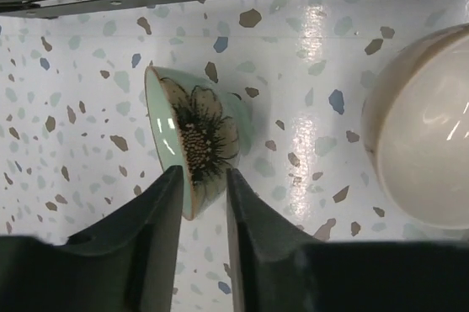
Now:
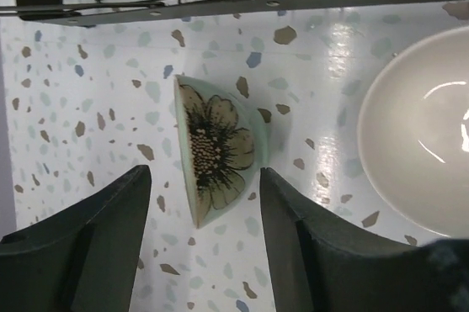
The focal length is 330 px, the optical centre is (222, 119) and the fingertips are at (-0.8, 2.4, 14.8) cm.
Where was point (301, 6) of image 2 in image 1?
out of view
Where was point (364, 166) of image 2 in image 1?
[332, 144]
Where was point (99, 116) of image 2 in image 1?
[69, 109]
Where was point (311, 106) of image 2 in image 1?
[280, 88]
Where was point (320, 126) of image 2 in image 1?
[289, 107]
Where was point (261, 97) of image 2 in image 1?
[230, 81]
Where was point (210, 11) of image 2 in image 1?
out of view
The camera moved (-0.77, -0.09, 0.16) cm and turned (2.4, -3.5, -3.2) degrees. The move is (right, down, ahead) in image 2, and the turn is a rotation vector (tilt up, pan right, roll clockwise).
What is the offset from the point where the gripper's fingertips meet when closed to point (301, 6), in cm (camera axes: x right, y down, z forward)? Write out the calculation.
In image 1: out of view, so can't triangulate
Estimated depth ≈ 20.9 cm
Right of the camera = (x - centre x) · depth / focal length = (301 - 222) · 20.9 / 330 = 5.0 cm
Down from the camera = (y - centre y) · depth / focal length = (6 - 119) · 20.9 / 330 = -7.2 cm
From the fingertips = (right, down, depth) - fingertips = (5.0, -7.2, 20.9) - (-0.8, 2.4, 14.8) = (5.8, -9.6, 6.1) cm
Would the fingertips close on that exact spot? no
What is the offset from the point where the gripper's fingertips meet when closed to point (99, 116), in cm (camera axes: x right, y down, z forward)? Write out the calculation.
In image 1: (69, 109)
Lens distortion: small
With the camera's turn undone = (69, 109) rotated by (-2.4, 3.5, 3.2) degrees = (93, 115)
Shift in x = 93 - 99 = -6 px, too small to triangulate
Estimated depth ≈ 37.9 cm
Right of the camera = (x - centre x) · depth / focal length = (99 - 222) · 37.9 / 330 = -14.1 cm
Down from the camera = (y - centre y) · depth / focal length = (116 - 119) · 37.9 / 330 = -0.3 cm
From the fingertips = (right, down, depth) - fingertips = (-14.1, -0.3, 37.9) - (-0.8, 2.4, 14.8) = (-13.3, -2.7, 23.1) cm
Would the fingertips close on that exact spot? no
